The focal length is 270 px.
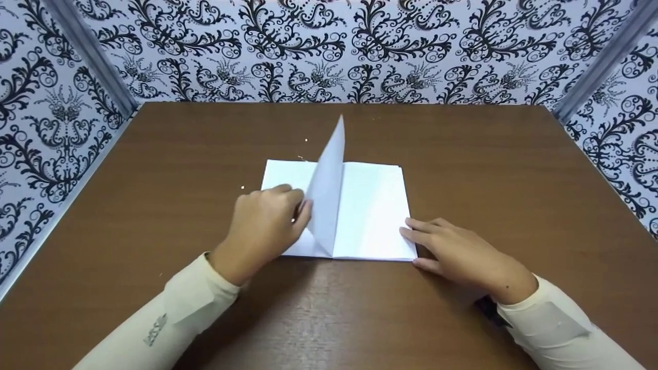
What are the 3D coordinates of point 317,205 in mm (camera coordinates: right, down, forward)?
(-15, 36, 423)

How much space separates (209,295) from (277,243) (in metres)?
0.090

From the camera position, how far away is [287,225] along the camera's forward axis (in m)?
0.337

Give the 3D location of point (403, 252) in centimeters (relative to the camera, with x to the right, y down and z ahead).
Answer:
(13.0, 11.9, 46.0)

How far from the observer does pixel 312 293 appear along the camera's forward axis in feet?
1.408

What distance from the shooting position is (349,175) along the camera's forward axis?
0.550 m

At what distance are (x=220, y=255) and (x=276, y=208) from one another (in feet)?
0.276

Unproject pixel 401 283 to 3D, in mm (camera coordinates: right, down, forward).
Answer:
(118, 162, 431)

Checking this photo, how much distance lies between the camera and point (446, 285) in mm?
427

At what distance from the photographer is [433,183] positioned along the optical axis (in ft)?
2.071

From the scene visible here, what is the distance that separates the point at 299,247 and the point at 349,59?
449mm

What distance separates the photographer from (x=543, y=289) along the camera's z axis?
12.34 inches

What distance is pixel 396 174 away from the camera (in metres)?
0.563

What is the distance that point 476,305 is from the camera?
16.03 inches

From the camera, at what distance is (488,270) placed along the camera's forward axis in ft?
1.109
